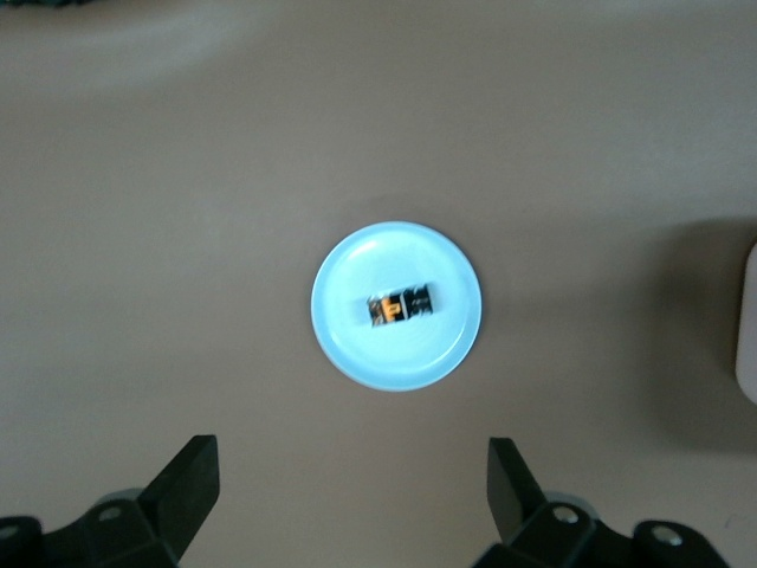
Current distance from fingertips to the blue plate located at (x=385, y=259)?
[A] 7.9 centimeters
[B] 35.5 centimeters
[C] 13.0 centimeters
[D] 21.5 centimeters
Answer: B
